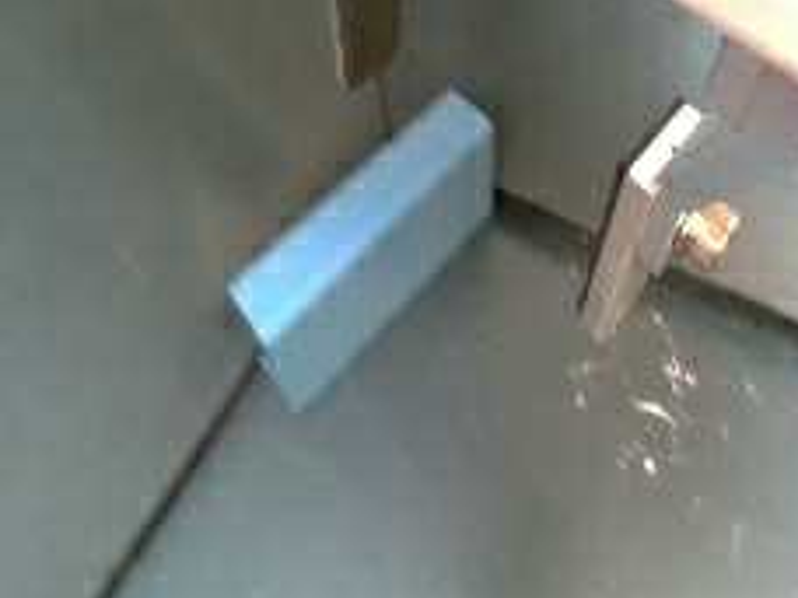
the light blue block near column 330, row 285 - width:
1.8 inches
